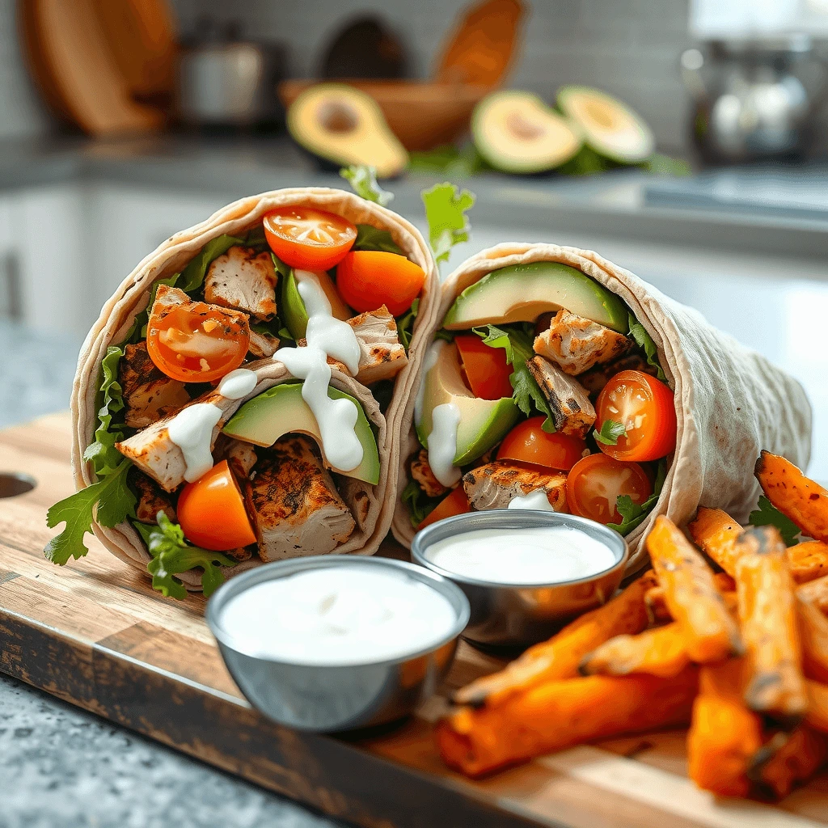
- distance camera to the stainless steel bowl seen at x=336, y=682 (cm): 44.1
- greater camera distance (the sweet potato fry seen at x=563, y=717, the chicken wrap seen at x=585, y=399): chicken wrap
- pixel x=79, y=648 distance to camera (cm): 49.4
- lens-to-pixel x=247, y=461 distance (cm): 54.5
